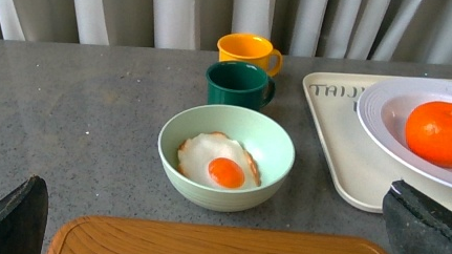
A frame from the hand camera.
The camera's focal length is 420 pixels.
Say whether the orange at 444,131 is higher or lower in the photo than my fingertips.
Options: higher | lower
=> higher
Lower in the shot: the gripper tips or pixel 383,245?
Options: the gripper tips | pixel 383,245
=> pixel 383,245
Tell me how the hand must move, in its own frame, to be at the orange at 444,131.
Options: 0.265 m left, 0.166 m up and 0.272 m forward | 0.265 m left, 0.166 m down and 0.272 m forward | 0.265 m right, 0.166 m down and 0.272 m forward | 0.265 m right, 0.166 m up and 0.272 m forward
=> 0.265 m right, 0.166 m down and 0.272 m forward
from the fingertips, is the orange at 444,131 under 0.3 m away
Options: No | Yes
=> No
